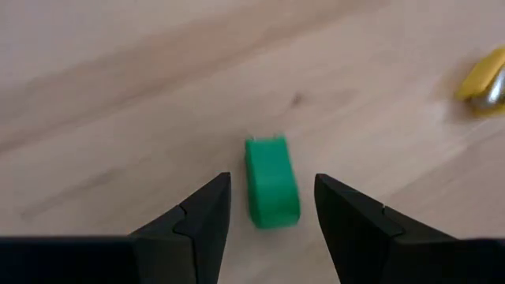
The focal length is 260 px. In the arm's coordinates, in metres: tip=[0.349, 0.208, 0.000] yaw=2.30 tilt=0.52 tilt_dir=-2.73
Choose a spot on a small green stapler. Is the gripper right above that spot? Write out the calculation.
Small green stapler: at (271, 181)
Spot straight below the gripper: (275, 185)
Error right in the picture ~ -0.004 m
Error up in the picture ~ 0.002 m
Picture right, in the arm's axes = (cos(yaw), sin(yaw)) = (cos(2.30), sin(2.30)) = (-0.666, 0.746)
Picture up, in the arm's axes = (-sin(yaw), cos(yaw)) = (-0.746, -0.666)
Move = error right * picture right + error up * picture up = -0.004 * (-0.666, 0.746) + 0.002 * (-0.746, -0.666) = (0.001, -0.004) m
New position = tip + move = (0.349, 0.208) + (0.001, -0.004) = (0.350, 0.204) m
Length of the move = sqrt(0.001**2 + (-0.004)**2) = 0.004 m
Lined up (within 0.02 m)? 0.004 < 0.02, so yes
